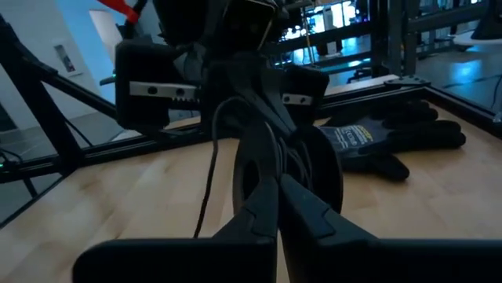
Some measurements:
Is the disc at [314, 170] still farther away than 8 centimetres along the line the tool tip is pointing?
No.
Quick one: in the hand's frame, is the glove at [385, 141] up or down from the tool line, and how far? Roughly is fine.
Down: 6 centimetres.
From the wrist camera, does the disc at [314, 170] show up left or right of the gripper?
Right.
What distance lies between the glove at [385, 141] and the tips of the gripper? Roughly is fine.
About 27 centimetres.
